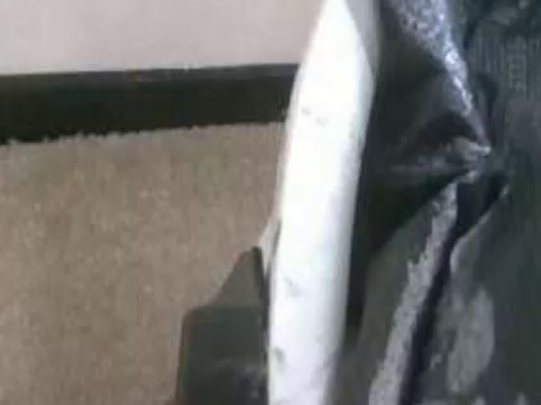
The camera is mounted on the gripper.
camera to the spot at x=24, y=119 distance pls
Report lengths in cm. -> Estimated at 52.3 cm.
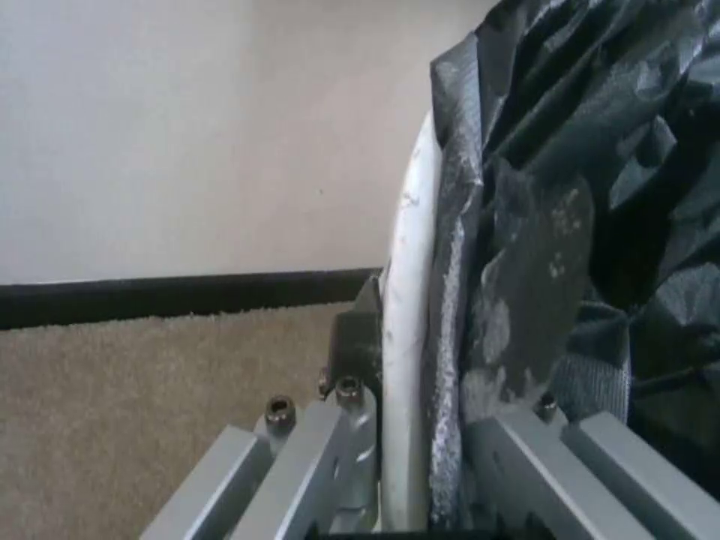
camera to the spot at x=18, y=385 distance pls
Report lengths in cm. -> Estimated at 41.7 cm.
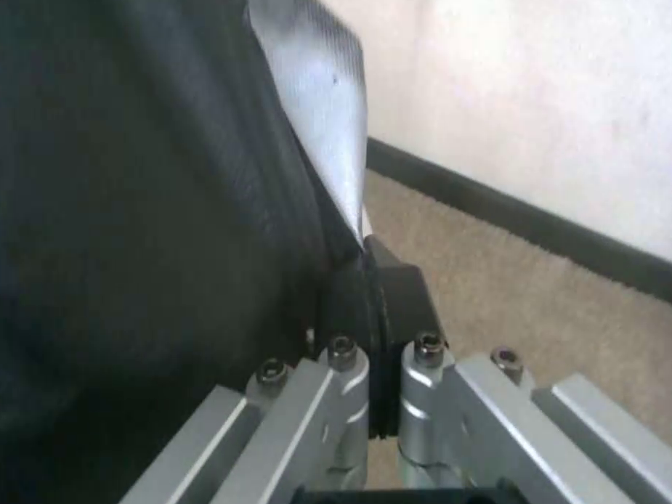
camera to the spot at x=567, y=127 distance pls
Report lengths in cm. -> Estimated at 42.6 cm.
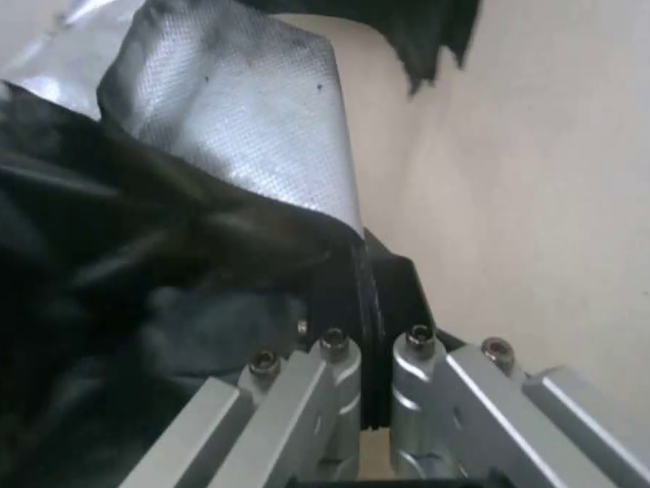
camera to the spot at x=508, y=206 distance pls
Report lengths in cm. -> Estimated at 42.0 cm.
